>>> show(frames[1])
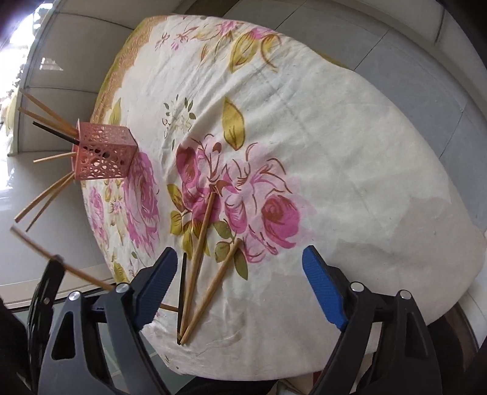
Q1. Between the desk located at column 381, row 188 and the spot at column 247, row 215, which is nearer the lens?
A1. The desk located at column 381, row 188.

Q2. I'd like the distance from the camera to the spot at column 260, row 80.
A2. ~5.3 in.

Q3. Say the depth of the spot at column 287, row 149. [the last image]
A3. ~5.2 in.

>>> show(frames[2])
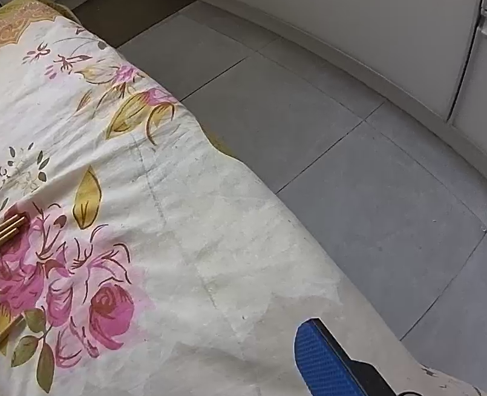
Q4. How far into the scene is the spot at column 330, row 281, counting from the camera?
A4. ~7.9 in.

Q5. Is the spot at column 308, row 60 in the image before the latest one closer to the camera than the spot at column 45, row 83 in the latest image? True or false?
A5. True.

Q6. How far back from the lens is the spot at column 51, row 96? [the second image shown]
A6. ~13.1 in.

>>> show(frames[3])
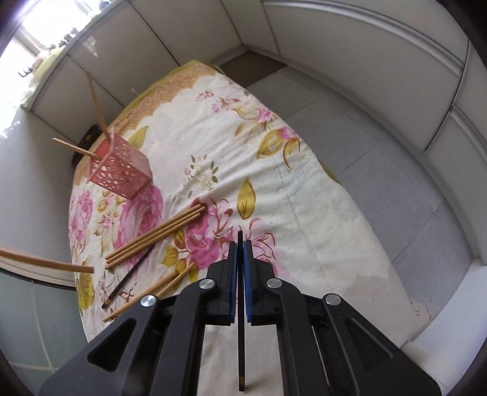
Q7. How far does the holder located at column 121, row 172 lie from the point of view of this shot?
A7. ~10.3 in.

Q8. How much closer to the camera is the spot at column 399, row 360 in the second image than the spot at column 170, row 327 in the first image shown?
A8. 3.2 in.

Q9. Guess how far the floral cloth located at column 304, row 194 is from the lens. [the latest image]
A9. ~7.8 in.

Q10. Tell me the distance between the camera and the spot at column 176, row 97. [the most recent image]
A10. ~15.2 in.

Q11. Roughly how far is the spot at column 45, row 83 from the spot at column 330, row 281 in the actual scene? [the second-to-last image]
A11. ~13.5 in.

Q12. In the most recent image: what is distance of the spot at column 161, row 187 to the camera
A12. ~11.5 in.

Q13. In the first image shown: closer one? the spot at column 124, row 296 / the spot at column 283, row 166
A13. The spot at column 124, row 296.

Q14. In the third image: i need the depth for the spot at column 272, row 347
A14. ~5.9 in.

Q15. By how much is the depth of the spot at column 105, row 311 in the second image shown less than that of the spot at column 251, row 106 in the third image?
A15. 2.9 in.

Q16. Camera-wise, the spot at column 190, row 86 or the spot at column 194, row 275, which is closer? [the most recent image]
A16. The spot at column 194, row 275.

